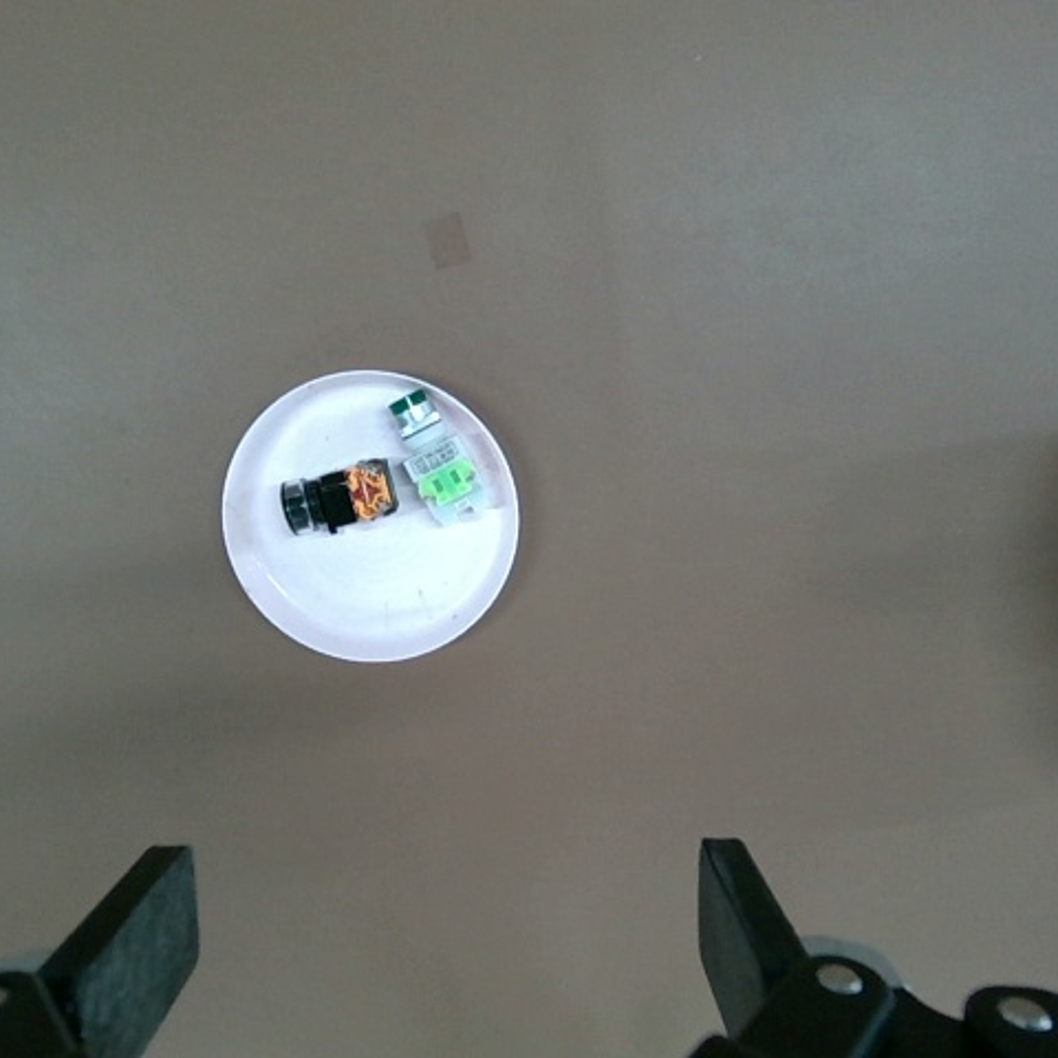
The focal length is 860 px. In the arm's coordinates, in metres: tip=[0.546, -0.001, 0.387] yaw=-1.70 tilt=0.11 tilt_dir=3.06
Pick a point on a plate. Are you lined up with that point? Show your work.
Plate: pixel (391, 589)
Where the gripper would land: (487, 514)
Offset right in the image ≈ -0.064 m
Offset up in the image ≈ -0.048 m
Image right, in the arm's axes = (cos(yaw), sin(yaw)) = (cos(-1.70), sin(-1.70)) = (-0.129, -0.992)
Image up, in the arm's axes = (-sin(yaw), cos(yaw)) = (0.992, -0.129)
Move = offset right × image right + offset up × image up = -0.064 × (-0.129, -0.992) + (-0.048) × (0.992, -0.129) = (-0.039, 0.070) m
Target = tip + move = (0.546, -0.001) + (-0.039, 0.070) = (0.507, 0.069) m
Distance to move = √((-0.039)² + 0.070²) = 0.080 m
Lined up (within 0.02 m)? 0.080 ≥ 0.02, so no
